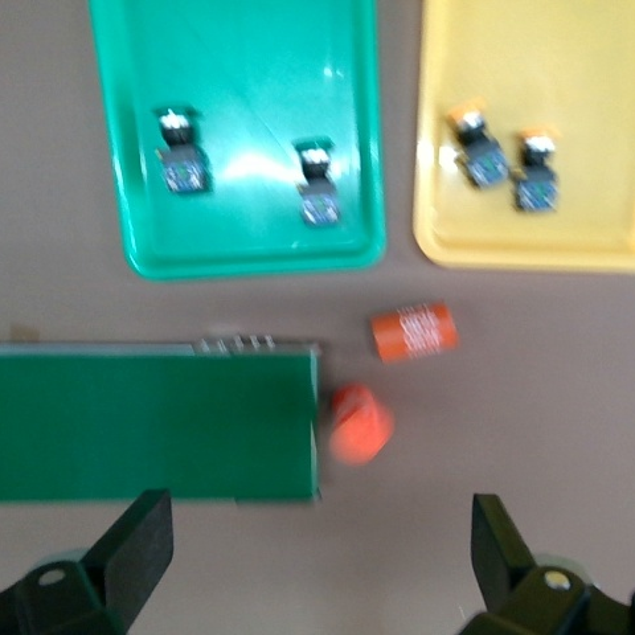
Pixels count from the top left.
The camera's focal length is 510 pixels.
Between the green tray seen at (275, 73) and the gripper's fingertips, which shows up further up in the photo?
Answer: The green tray seen at (275, 73).
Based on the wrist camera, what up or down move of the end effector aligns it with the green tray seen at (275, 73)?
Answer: Up 26 cm.
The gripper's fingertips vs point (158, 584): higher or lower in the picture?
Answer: Higher.
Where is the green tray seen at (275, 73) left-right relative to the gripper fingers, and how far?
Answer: Left 7 cm.
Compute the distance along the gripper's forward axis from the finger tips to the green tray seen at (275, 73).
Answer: ~36 cm.
